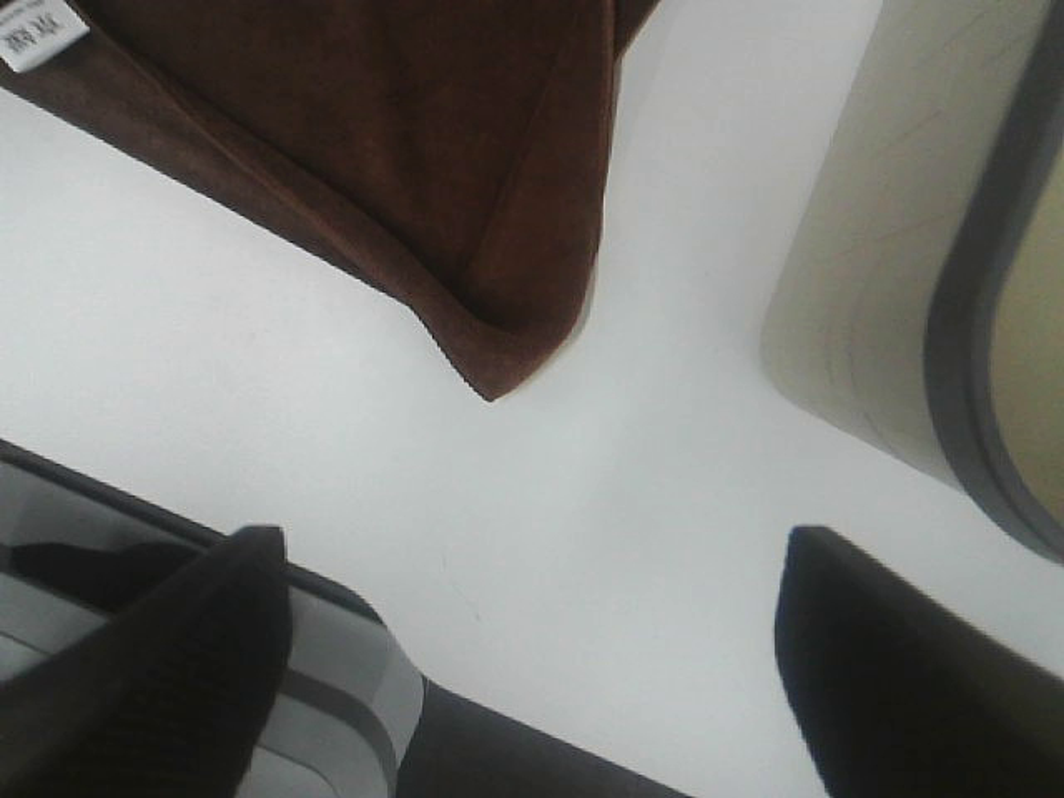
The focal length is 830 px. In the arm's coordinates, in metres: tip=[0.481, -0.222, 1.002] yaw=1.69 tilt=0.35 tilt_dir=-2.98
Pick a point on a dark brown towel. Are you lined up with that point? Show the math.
Dark brown towel: at (416, 140)
Where the gripper would land: (526, 433)
Offset right in the image ~ -0.045 m
Offset up in the image ~ 0.120 m
Image right, in the arm's axes = (cos(yaw), sin(yaw)) = (cos(1.69), sin(1.69)) = (-0.119, 0.993)
Image up, in the arm's axes = (-sin(yaw), cos(yaw)) = (-0.993, -0.119)
Move = offset right * image right + offset up * image up = -0.045 * (-0.119, 0.993) + 0.120 * (-0.993, -0.119) = (-0.114, -0.059) m
Goal = tip + move = (0.481, -0.222) + (-0.114, -0.059) = (0.367, -0.281) m
Length of the move = sqrt((-0.114)**2 + (-0.059)**2) = 0.128 m
Lined up (within 0.02 m)? 0.128 >= 0.02, so no
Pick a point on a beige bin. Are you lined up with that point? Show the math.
Beige bin: at (895, 308)
Where the gripper would land: (526, 433)
Offset right in the image ~ 0.095 m
Offset up in the image ~ 0.047 m
Image right, in the arm's axes = (cos(yaw), sin(yaw)) = (cos(1.69), sin(1.69)) = (-0.119, 0.993)
Image up, in the arm's axes = (-sin(yaw), cos(yaw)) = (-0.993, -0.119)
Move = offset right * image right + offset up * image up = 0.095 * (-0.119, 0.993) + 0.047 * (-0.993, -0.119) = (-0.058, 0.089) m
Goal = tip + move = (0.481, -0.222) + (-0.058, 0.089) = (0.423, -0.133) m
Length of the move = sqrt((-0.058)**2 + 0.089**2) = 0.106 m
Lined up (within 0.02 m)? 0.106 >= 0.02, so no
